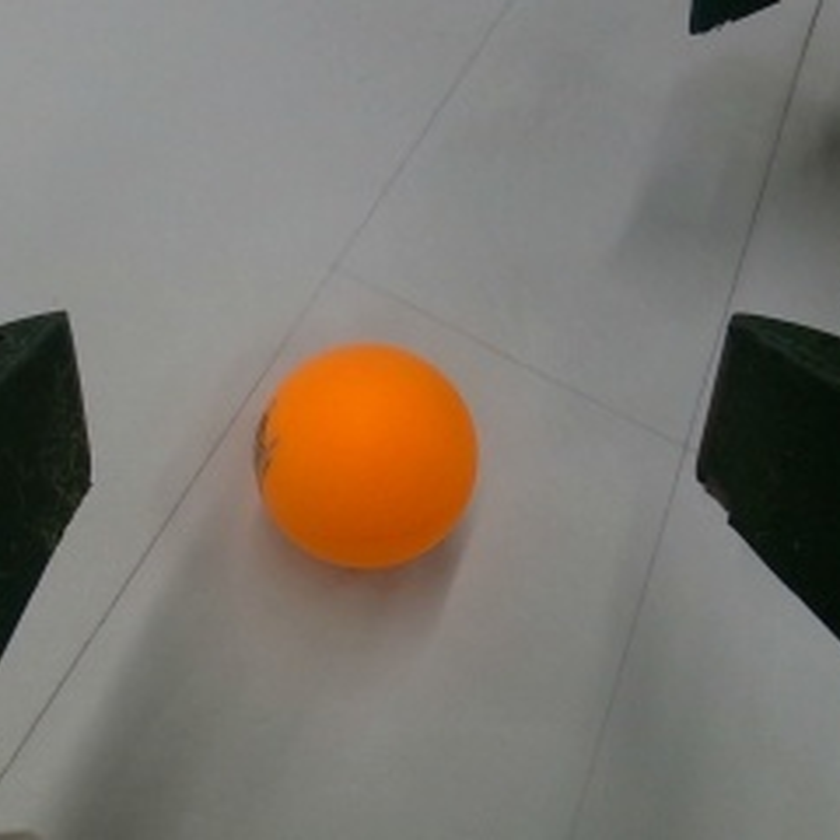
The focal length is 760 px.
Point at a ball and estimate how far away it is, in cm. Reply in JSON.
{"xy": [365, 456], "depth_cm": 12.1}
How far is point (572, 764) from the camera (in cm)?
14.0
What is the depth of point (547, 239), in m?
0.199
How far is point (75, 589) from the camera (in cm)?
14.0
